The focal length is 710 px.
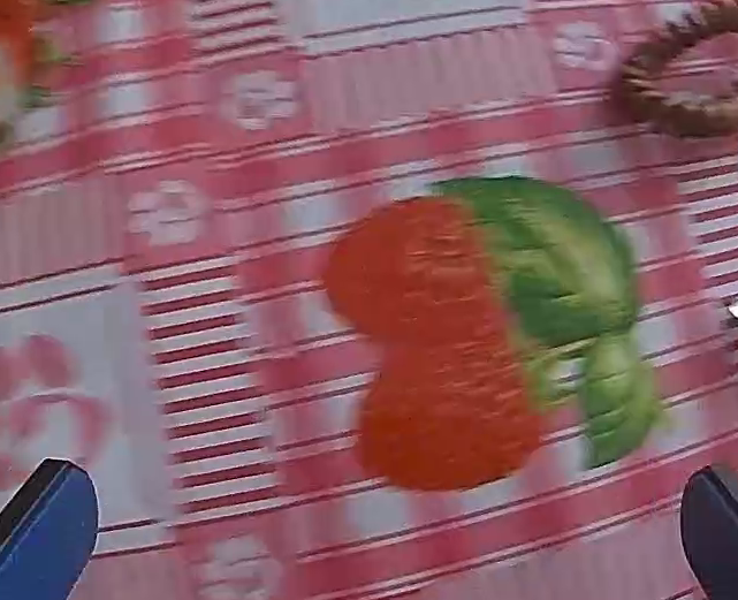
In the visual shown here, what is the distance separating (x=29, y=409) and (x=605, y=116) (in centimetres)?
18.1

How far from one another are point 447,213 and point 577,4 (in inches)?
3.31

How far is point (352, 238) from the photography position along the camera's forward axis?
18.5 cm

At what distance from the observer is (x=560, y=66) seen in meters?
0.198

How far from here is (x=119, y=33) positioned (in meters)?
0.194

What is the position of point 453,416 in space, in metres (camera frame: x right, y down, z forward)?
(0.021, 0.029, 0.177)

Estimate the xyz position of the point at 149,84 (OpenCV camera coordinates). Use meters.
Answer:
(-0.064, -0.061, 0.191)

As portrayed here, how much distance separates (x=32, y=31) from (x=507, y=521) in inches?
7.85

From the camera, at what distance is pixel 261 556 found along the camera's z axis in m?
0.168

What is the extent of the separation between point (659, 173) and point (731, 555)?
0.431 feet

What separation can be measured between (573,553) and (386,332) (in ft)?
0.250

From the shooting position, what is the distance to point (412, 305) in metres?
0.182

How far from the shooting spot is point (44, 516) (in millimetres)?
94

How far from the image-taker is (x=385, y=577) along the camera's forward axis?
0.553 ft

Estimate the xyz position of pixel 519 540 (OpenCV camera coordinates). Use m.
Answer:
(0.038, 0.062, 0.171)

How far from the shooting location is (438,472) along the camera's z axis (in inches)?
6.85

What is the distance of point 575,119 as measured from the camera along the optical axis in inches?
7.65

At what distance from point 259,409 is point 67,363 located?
0.175 ft
